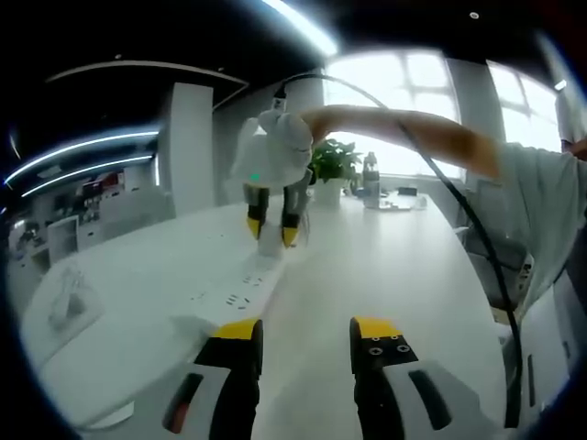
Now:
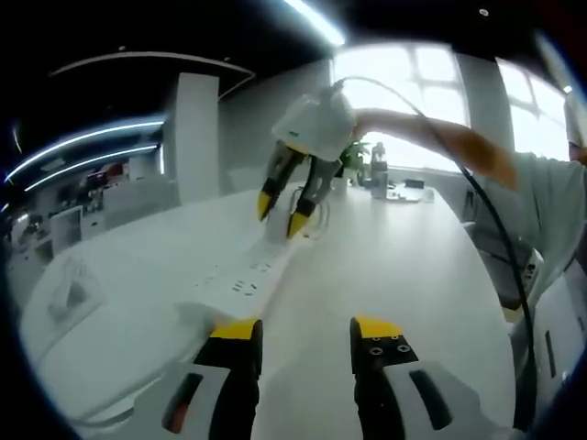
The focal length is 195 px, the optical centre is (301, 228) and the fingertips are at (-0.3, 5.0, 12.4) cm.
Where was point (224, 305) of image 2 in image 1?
[218, 319]
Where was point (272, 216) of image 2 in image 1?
[264, 230]
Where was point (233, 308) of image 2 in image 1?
[228, 321]
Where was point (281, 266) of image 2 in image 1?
[273, 280]
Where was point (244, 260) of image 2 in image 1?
[237, 274]
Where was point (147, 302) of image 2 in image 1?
[143, 314]
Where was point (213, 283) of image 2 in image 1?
[207, 297]
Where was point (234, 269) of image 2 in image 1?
[227, 283]
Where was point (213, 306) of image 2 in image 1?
[208, 320]
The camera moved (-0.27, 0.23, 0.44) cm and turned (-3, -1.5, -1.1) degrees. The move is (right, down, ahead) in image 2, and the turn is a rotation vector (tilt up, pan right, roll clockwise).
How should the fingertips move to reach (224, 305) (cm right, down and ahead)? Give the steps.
In image 1: (218, 319)
Lens distortion: too large to triangulate
Estimated depth ≈ 16.2 cm
Right of the camera ≈ -7.3 cm
Down from the camera ≈ 7.2 cm
Offset = (right, down, depth) - fingertips = (-7.3, 7.2, 16.2) - (-0.3, 5.0, 12.4) = (-7.0, 2.2, 3.8) cm
Between the fingers? no
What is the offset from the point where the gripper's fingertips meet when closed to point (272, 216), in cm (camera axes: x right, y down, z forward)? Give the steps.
In image 1: (264, 230)
Lens distortion: small
With the camera's turn undone = (264, 230) rotated by (3, 1.5, 1.1) degrees = (269, 219)
Shift in x = 269 - 272 = -3 px, too small to triangulate
Estimated depth ≈ 29.6 cm
Right of the camera = (x - centre x) · depth / focal length = (272 - 301) · 29.6 / 195 = -4.4 cm
Down from the camera = (y - centre y) · depth / focal length = (216 - 228) · 29.6 / 195 = -1.8 cm
Offset = (right, down, depth) - fingertips = (-4.4, -1.8, 29.6) - (-0.3, 5.0, 12.4) = (-4.1, -6.8, 17.2) cm
Between the fingers? no
